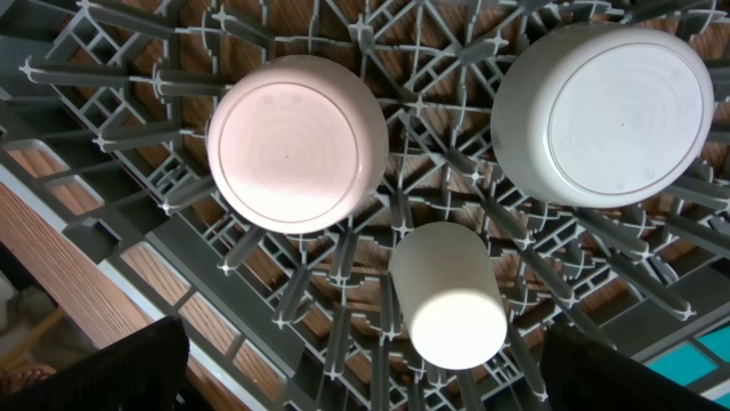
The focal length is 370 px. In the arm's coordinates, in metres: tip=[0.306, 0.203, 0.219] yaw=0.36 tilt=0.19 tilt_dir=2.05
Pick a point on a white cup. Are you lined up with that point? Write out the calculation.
White cup: at (445, 281)
Where the gripper would land: (369, 200)
Error right in the image ≈ 0.044 m
Error up in the image ≈ -0.041 m
Image right, in the arm's axes = (cos(yaw), sin(yaw)) = (cos(0.36), sin(0.36)) = (0.936, 0.352)
Image up, in the arm's axes = (-sin(yaw), cos(yaw)) = (-0.352, 0.936)
Move = error right × image right + error up × image up = 0.044 × (0.936, 0.352) + (-0.041) × (-0.352, 0.936) = (0.056, -0.023) m
New position = tip + move = (0.306, 0.203) + (0.056, -0.023) = (0.362, 0.180) m
Length of the move = √(0.056² + (-0.023)²) = 0.061 m
Lined up (within 0.02 m)? 0.061 ≥ 0.02, so no
